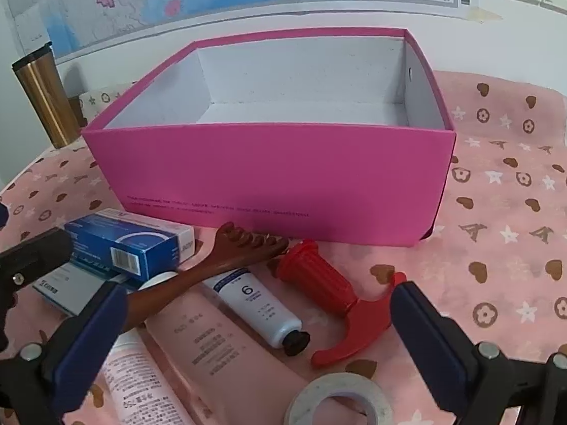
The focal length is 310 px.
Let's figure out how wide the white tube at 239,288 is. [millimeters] about 25 millimetres
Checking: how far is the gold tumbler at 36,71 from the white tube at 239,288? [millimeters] about 509 millimetres
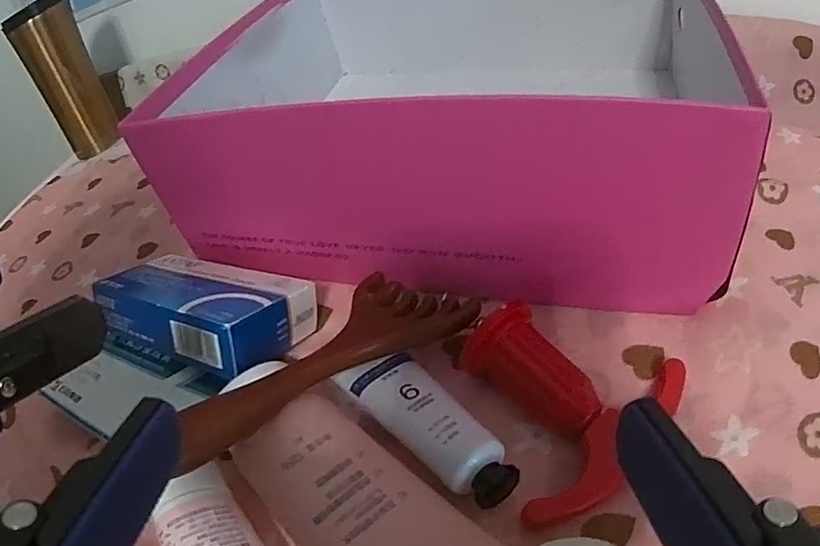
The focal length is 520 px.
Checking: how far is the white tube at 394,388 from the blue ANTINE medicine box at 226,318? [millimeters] about 73 millimetres
